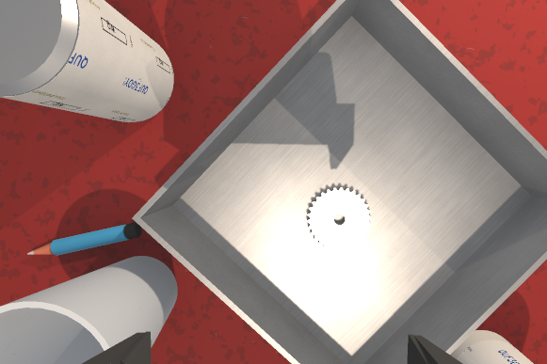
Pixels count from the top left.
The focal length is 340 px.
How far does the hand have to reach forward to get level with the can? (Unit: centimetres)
4.2
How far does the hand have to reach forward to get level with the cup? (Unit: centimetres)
6.0
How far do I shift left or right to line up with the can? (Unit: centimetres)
8.8 to the left
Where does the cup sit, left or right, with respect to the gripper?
left
